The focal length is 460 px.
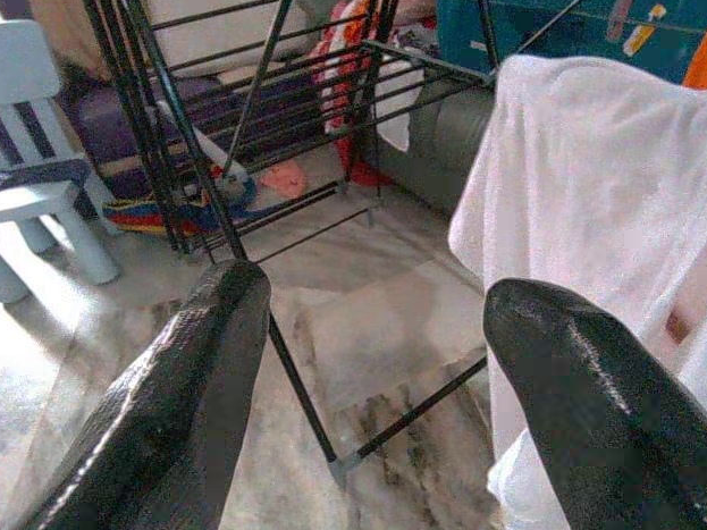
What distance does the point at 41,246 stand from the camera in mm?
1415

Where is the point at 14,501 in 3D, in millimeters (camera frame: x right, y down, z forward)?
(-628, 437, 860)

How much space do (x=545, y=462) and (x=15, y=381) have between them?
1289 mm

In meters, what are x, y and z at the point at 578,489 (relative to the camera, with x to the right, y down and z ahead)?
(0.035, 0.035, 0.071)

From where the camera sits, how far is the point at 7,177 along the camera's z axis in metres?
1.229

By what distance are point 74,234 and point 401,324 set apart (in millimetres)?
860

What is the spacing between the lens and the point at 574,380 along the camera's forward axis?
0.229 feet

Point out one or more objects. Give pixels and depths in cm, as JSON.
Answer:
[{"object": "rack leg", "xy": [295, 380], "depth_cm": 72.6}]

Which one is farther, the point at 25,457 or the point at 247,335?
the point at 25,457

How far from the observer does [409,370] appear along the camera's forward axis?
986 mm

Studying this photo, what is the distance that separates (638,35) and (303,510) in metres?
0.961

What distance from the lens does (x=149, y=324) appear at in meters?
1.150

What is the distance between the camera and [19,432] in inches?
37.94

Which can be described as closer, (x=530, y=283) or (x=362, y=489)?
(x=530, y=283)

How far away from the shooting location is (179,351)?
0.215 ft

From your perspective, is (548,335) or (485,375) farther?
(485,375)

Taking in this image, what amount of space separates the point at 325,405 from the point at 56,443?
55.0 cm

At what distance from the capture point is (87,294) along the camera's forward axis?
1252 millimetres
